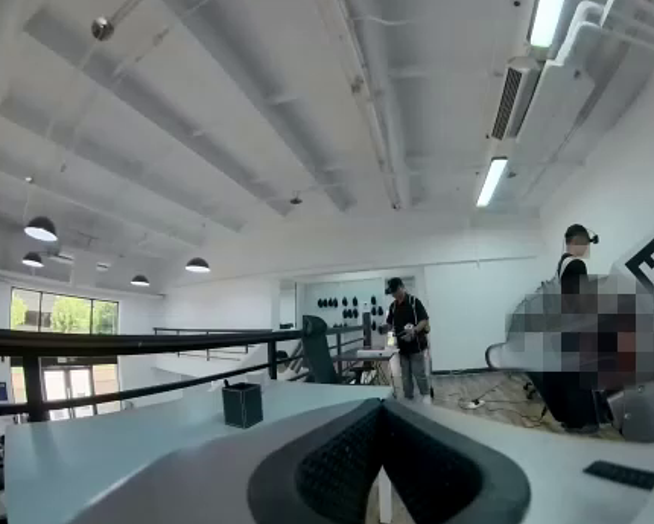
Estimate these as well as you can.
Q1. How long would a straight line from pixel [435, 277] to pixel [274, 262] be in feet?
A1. 13

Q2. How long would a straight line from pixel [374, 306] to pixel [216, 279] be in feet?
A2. 15

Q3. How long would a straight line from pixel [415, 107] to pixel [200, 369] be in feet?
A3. 27

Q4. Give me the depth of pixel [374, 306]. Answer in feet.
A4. 21

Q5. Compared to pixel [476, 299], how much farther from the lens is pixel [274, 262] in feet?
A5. 7

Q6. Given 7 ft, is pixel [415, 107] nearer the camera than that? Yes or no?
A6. no

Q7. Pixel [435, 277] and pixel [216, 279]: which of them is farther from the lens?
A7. pixel [216, 279]

